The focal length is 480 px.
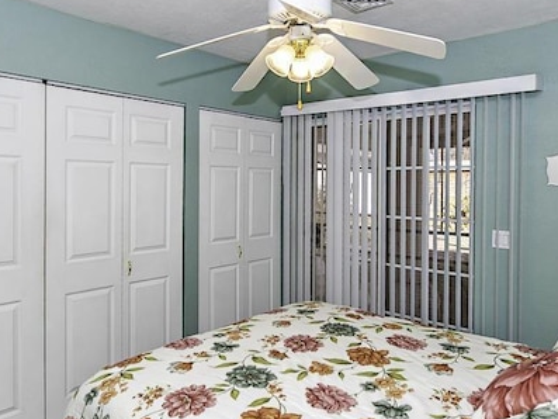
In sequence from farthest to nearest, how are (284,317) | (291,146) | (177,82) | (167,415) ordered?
1. (291,146)
2. (177,82)
3. (284,317)
4. (167,415)

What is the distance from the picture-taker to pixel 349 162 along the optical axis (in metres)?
3.81

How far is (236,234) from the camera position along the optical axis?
393cm

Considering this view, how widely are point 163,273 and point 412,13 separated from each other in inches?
93.2

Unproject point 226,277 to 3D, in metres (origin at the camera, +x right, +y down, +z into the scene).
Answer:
(-0.41, 0.54, 3.87)

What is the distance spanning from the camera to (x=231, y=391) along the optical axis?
1.80 meters

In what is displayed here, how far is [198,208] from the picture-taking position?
12.0 ft

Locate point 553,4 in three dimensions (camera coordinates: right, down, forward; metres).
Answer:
(1.53, -1.14, 2.58)

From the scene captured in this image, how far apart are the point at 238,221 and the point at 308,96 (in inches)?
48.4

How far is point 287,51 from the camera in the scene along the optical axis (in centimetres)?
207

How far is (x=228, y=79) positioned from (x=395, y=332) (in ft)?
7.72

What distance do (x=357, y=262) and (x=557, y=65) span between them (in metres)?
1.93

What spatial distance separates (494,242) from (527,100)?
0.94m

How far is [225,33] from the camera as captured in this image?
10.3 feet

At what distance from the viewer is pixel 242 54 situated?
11.9 ft

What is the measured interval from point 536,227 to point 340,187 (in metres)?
1.46

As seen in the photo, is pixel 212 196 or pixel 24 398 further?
pixel 212 196

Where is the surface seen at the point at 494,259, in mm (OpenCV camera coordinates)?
(1425, 328, 3146)

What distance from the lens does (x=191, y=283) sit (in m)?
3.64

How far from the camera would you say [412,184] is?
11.5ft

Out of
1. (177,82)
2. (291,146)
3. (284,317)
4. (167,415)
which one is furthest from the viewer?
(291,146)

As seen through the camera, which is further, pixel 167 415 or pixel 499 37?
pixel 499 37

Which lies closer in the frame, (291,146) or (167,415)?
(167,415)
